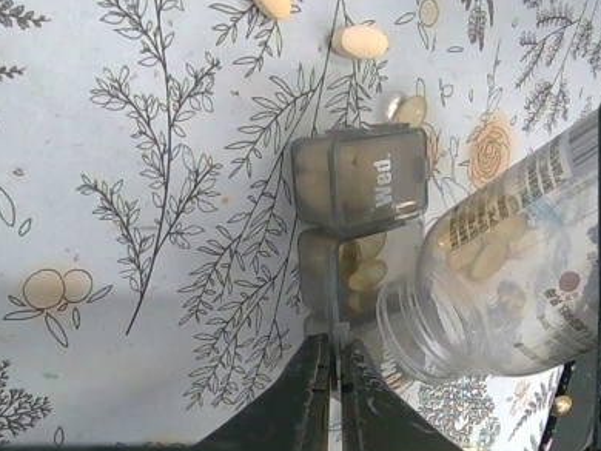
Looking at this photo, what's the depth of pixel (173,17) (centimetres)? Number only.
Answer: 15.8
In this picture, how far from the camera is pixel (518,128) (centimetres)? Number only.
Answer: 25.0
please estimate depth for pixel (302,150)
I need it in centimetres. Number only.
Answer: 18.0
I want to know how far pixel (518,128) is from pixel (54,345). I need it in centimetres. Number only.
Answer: 19.5
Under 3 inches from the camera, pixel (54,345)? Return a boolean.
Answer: False
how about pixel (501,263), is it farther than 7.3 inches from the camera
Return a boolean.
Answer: False
